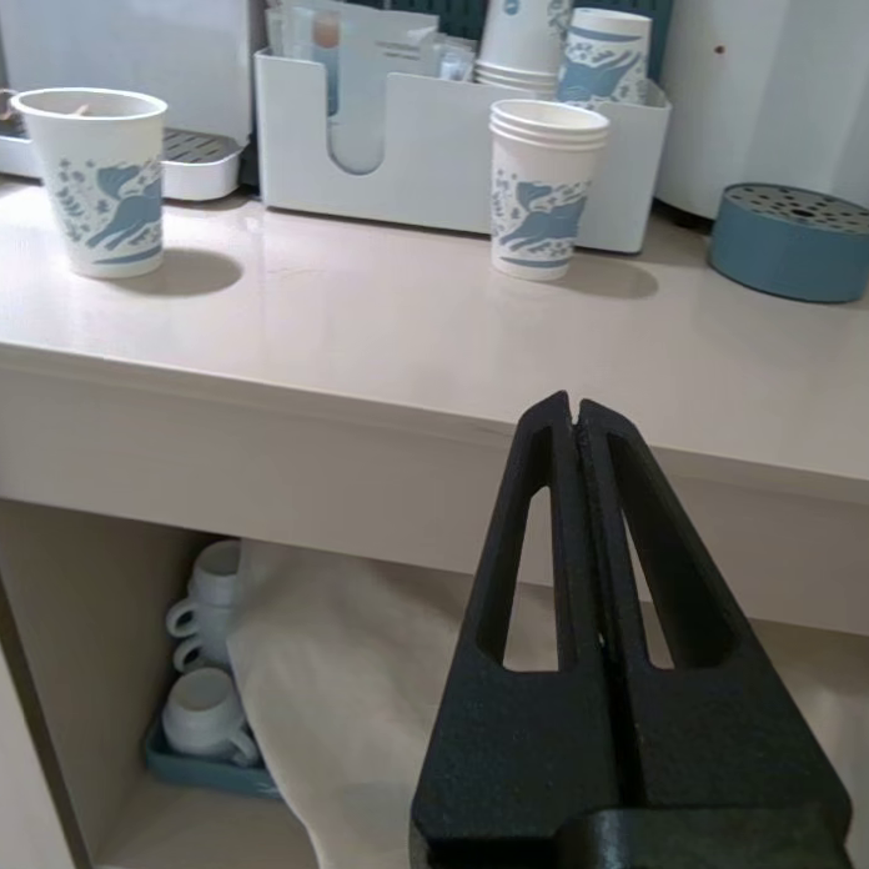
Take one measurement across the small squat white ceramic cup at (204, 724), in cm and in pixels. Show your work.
Actual size ≈ 7.9 cm
Edge pixels: (186, 675), (217, 758)
Apparent size = √((217 − 186)² + (758 − 675)²) = 89 px
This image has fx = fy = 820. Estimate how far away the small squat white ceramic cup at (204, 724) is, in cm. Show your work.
Depth = focal length × actual size ÷ apparent size = 820 × 7.9 ÷ 89 = 72.8 cm
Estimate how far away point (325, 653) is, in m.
0.685
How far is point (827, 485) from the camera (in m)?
0.387
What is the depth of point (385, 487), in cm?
42.0
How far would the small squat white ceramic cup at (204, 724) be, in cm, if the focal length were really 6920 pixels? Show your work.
Depth = focal length × actual size ÷ apparent size = 6920 × 7.9 ÷ 89 = 614.2 cm
